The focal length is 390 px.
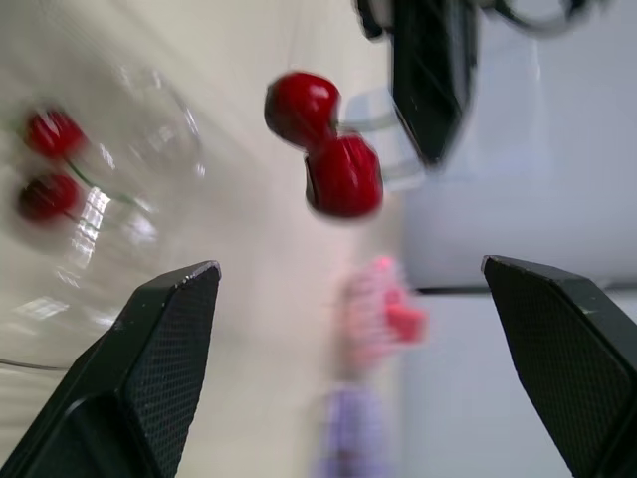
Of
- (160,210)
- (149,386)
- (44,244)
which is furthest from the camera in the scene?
(160,210)

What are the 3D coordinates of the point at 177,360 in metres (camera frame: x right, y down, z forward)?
(-0.026, 0.022, 0.072)

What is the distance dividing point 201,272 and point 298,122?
56 millimetres

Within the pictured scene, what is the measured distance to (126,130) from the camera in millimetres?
262

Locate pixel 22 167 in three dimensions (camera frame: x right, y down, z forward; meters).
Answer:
(-0.156, -0.038, 0.205)

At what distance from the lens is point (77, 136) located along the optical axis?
223 millimetres

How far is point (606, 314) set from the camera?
65 mm

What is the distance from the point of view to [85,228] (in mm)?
232

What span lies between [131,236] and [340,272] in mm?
291

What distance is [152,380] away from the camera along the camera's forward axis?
6.2 cm

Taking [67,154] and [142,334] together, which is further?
[67,154]

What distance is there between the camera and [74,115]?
0.764ft

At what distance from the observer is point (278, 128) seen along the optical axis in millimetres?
125

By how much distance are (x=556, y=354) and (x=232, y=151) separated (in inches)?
12.53

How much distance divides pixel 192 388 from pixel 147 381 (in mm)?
21

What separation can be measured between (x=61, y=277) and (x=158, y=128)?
12.4 centimetres

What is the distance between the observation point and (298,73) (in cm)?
12.2

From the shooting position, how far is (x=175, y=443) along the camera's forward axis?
7.0 cm

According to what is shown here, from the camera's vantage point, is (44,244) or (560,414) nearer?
(560,414)

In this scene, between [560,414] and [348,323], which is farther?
[348,323]

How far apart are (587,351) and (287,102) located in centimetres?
9.8

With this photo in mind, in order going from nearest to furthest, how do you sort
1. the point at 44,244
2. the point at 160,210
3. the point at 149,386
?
the point at 149,386 < the point at 44,244 < the point at 160,210

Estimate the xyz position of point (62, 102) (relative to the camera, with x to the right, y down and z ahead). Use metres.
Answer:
(-0.150, -0.081, 0.228)
